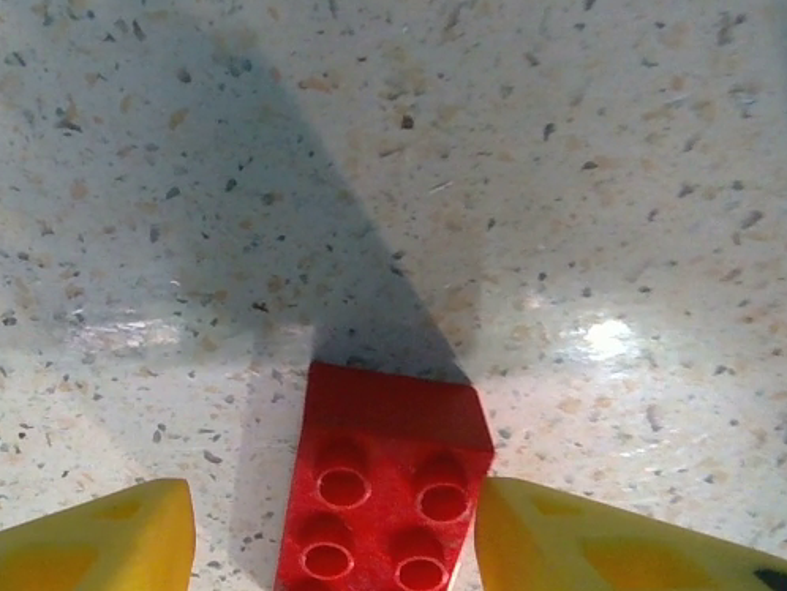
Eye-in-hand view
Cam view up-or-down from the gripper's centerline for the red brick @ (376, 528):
Down.
